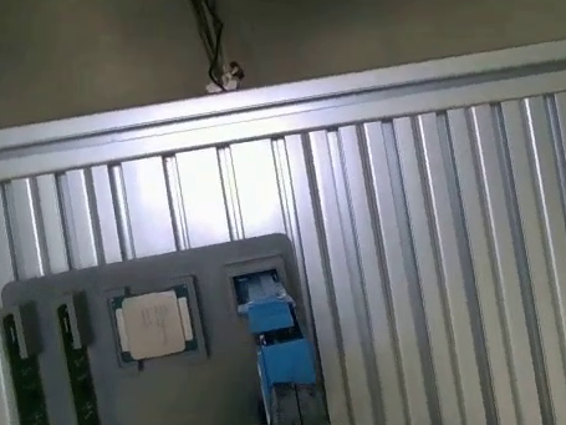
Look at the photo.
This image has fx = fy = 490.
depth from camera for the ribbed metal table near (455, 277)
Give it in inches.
14.1 inches

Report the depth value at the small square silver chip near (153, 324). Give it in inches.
12.5 inches

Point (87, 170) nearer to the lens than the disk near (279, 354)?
no

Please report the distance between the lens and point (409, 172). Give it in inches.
14.1 inches

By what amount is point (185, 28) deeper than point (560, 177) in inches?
32.1 inches

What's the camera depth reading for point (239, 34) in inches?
46.7 inches

